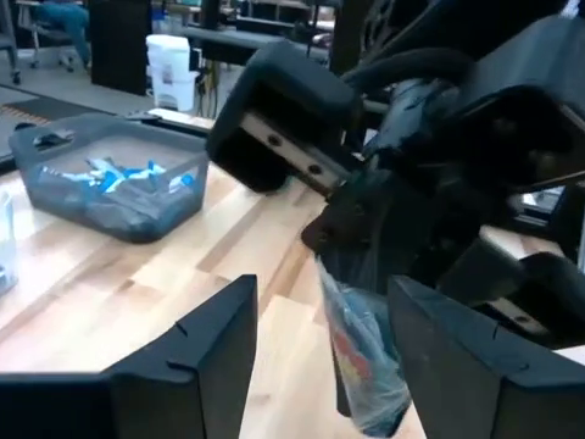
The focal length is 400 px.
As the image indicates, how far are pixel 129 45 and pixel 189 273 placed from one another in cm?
410.7

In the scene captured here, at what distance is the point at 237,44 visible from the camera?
94.6 centimetres

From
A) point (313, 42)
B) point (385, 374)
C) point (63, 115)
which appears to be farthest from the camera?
point (63, 115)

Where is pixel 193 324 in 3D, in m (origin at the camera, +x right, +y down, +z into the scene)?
(-0.019, 0.020, 0.074)

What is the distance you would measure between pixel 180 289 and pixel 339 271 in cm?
24.8

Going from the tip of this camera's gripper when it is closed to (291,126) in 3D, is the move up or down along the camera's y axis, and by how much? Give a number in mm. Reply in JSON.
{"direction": "up", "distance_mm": 55}

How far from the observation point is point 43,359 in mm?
281

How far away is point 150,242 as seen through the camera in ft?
1.390

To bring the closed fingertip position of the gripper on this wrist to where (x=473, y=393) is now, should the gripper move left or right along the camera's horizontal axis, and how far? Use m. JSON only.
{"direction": "right", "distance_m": 0.022}

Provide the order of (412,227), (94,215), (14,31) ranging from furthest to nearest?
(14,31) > (94,215) > (412,227)

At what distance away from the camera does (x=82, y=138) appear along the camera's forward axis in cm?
52.3

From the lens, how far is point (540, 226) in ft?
1.803

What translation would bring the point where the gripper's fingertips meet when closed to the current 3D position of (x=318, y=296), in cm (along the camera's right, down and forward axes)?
(1.6, 5.5, 27.4)

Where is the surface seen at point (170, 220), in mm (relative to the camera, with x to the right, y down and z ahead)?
(-137, 1, 441)

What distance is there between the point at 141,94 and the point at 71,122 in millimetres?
3877

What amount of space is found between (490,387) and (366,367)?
5.9cm

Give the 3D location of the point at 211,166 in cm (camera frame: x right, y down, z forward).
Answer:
(-12.7, -8.3, 61.7)

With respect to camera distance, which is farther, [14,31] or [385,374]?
[14,31]

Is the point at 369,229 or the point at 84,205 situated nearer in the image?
the point at 369,229

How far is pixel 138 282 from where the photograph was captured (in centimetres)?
36.7

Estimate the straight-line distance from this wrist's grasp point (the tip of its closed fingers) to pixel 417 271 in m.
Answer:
0.062

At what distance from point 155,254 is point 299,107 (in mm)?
308

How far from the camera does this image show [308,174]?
0.546 feet

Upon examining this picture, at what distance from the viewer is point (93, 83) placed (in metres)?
4.116

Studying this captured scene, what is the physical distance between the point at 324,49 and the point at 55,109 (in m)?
3.189

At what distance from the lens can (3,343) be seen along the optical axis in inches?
11.34

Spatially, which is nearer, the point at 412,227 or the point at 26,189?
the point at 412,227
